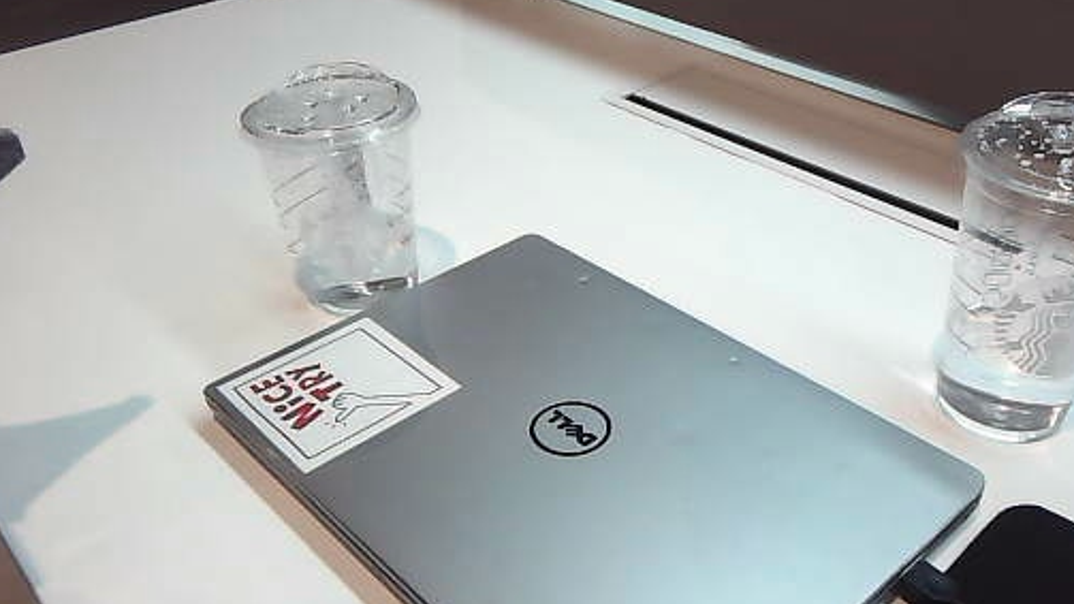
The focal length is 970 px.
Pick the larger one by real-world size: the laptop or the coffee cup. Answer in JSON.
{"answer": "laptop"}
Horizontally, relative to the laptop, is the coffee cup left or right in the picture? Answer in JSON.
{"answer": "left"}
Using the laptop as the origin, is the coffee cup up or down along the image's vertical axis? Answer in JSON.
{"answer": "up"}
